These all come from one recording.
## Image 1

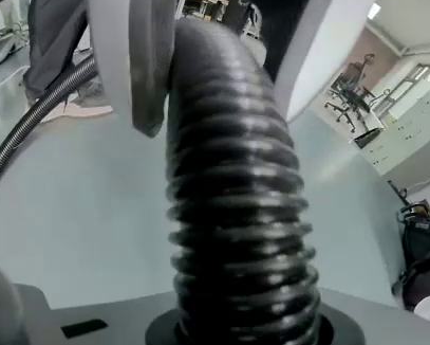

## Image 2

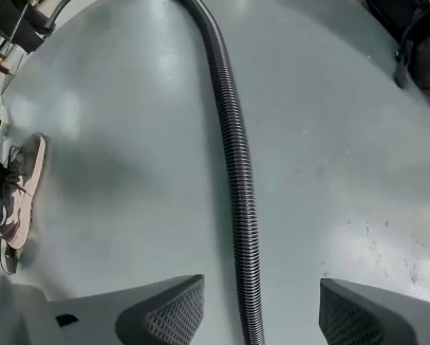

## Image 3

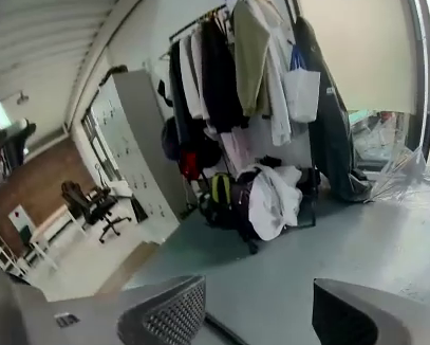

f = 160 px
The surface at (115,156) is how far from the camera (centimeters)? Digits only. 222.4
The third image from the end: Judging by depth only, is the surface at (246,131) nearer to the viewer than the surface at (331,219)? Yes
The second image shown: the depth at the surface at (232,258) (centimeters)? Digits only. 23.3
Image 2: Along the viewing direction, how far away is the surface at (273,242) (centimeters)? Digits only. 22.6
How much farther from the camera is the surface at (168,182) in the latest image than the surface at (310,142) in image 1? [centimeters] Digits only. 137.5
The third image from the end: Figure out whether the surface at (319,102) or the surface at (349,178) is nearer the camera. surface at (349,178)
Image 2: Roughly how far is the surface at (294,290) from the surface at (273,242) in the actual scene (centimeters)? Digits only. 10.0
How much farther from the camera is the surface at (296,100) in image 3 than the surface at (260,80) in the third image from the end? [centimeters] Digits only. 67.6
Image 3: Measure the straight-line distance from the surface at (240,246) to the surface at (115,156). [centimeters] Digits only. 210.7
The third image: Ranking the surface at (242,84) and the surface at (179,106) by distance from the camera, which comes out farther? surface at (179,106)
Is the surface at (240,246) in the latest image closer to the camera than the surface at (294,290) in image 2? No
